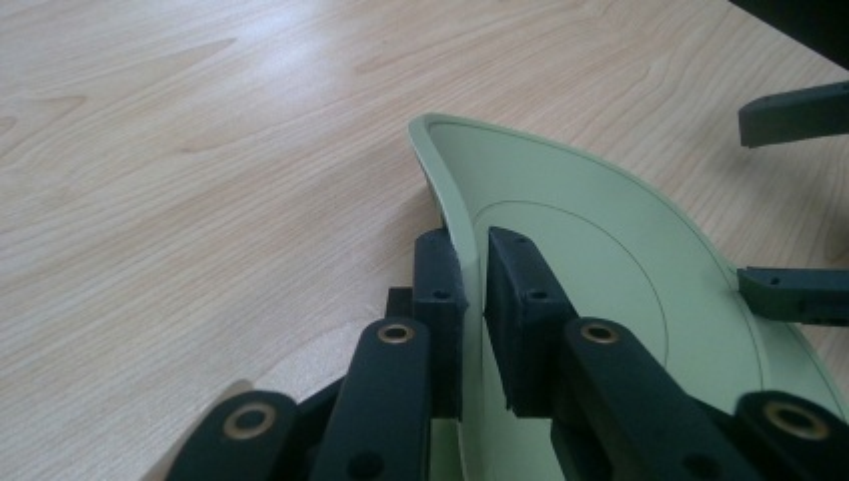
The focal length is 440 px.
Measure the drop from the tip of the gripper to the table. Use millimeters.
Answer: 51
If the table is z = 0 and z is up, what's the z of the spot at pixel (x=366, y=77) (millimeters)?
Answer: 0
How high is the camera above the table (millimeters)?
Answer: 149
